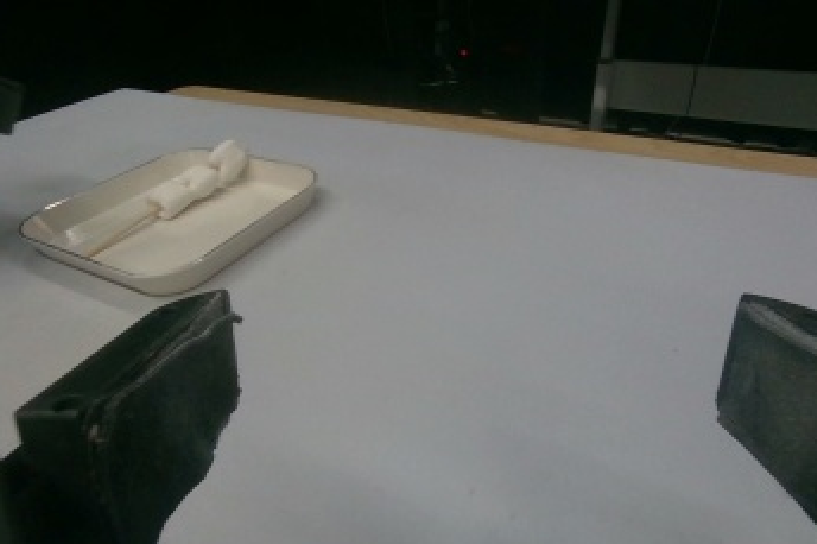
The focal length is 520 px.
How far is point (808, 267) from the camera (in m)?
0.278
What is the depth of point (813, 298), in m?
0.257
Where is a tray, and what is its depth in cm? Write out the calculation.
Position in the image: (264, 219)
Endpoints: (77, 265), (302, 167)
Size in pixels = sqrt((302 - 77)**2 + (265 - 167)**2) = 245 px
Physical size ~ 15.6 cm
Distance = focal length * physical size / size in pixels = 520 * 15.6 / 245 = 33.1 cm
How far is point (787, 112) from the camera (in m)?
1.473
